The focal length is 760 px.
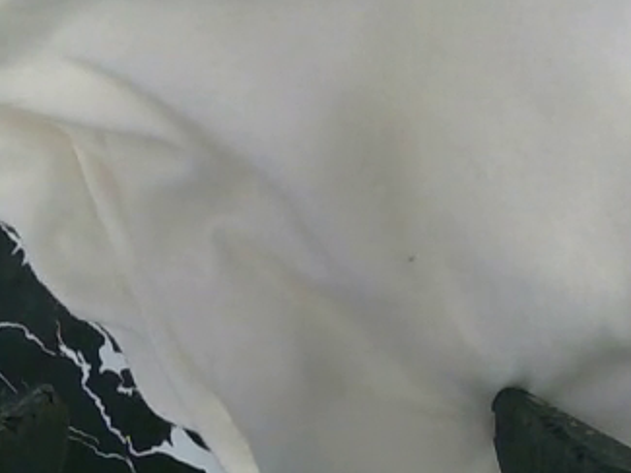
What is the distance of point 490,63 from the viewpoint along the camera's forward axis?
128 millimetres

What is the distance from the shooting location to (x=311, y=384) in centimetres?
14.4

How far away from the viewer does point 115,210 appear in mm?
155

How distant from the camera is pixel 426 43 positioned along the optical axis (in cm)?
13.0

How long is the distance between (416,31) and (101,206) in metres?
0.073

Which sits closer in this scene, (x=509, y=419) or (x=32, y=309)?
(x=509, y=419)

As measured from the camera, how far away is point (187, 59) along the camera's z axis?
139mm

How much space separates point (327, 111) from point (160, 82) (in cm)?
3.2

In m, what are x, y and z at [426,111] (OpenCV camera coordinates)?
(0.019, -0.021, 0.132)

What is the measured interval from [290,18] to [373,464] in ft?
0.274

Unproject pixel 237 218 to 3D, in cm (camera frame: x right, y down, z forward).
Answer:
(-1.5, -0.3, 14.5)

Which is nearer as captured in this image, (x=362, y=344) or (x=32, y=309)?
(x=362, y=344)

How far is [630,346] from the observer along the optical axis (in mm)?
126

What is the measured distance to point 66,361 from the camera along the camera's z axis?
0.202m

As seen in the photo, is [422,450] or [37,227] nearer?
[422,450]

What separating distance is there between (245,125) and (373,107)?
0.90 inches

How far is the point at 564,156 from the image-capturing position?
0.126 m

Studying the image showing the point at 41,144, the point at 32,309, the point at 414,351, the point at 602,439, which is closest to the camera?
the point at 602,439

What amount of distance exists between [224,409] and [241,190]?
0.151ft

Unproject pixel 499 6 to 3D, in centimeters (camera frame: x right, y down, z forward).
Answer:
(3.0, -3.7, 12.7)

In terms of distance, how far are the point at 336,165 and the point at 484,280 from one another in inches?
1.29

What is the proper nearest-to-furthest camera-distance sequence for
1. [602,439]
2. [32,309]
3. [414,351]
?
[602,439], [414,351], [32,309]

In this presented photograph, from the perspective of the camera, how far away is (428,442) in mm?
143
